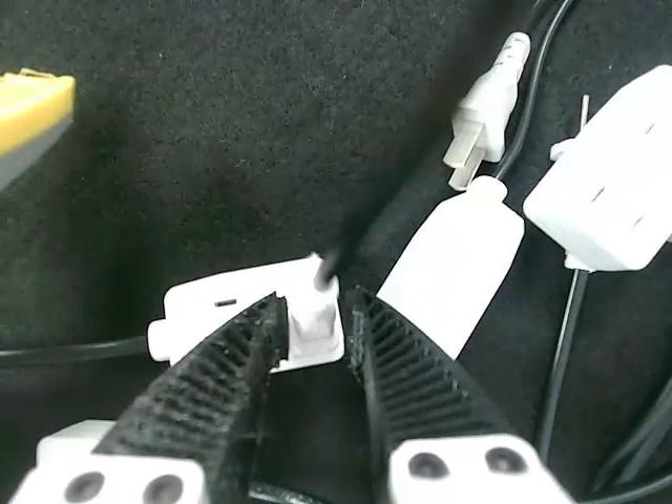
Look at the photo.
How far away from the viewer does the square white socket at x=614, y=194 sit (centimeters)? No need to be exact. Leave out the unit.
12
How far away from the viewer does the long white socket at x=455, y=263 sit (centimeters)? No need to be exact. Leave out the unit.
12
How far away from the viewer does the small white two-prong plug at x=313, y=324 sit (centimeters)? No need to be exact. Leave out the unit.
13
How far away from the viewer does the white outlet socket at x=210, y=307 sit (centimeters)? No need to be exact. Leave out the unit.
13
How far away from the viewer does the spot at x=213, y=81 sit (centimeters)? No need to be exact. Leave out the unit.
16
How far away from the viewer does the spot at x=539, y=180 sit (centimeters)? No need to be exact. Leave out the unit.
15
